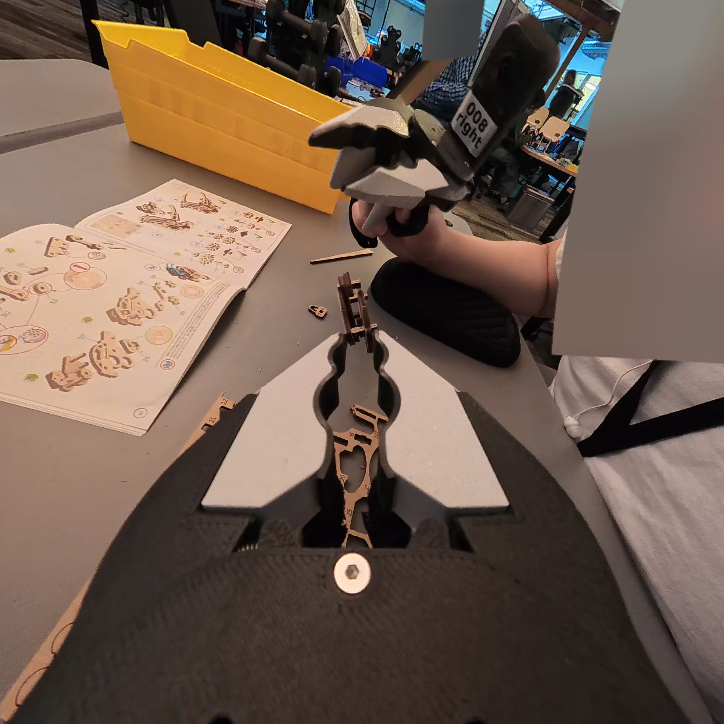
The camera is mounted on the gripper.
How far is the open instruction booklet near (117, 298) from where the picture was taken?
Approximately 20.3 cm.
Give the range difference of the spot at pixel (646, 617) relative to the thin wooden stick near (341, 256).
Approximately -17.1 cm.
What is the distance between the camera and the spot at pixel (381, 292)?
Approximately 32.5 cm.
